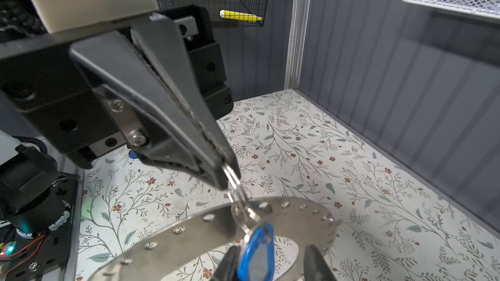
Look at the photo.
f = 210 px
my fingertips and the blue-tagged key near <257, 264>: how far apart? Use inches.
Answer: Roughly 0.7 in
